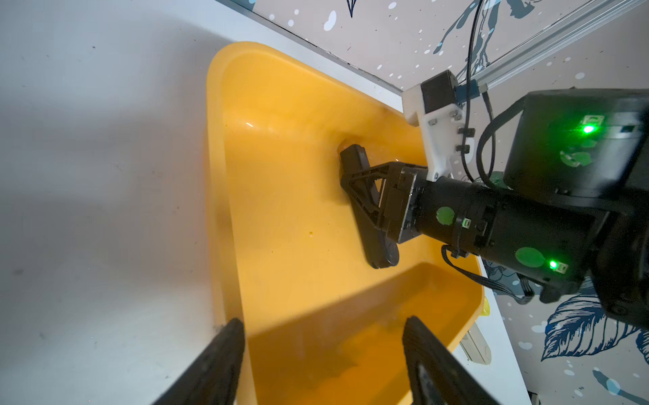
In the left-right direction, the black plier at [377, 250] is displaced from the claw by 0.062 meters to the right.
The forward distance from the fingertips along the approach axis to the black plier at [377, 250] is 0.145 meters.
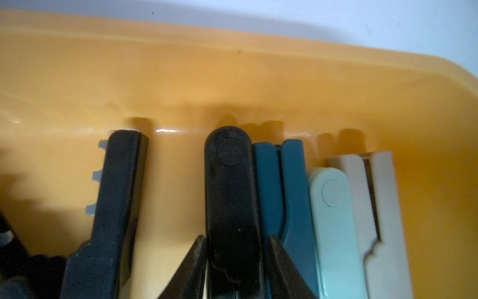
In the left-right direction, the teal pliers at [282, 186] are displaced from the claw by 0.028 meters to the right.
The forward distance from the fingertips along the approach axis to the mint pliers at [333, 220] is 0.015 meters.
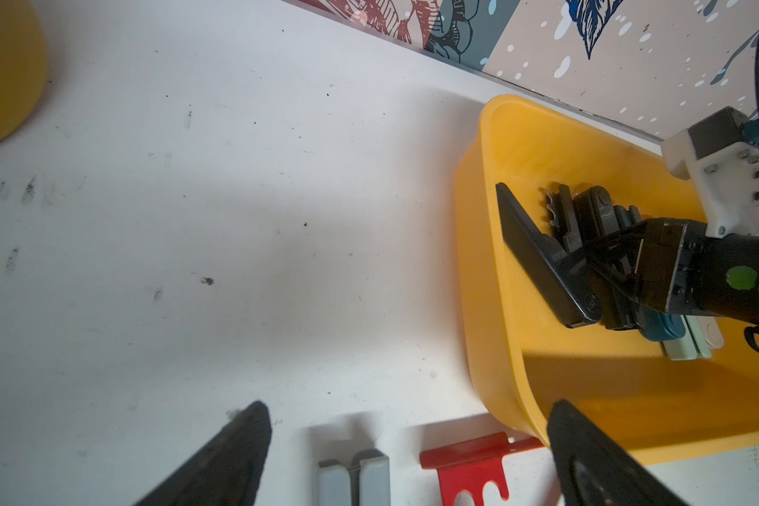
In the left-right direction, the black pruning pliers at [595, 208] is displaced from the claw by 0.192 meters to the right.
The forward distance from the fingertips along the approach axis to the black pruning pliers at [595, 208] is 0.218 meters.
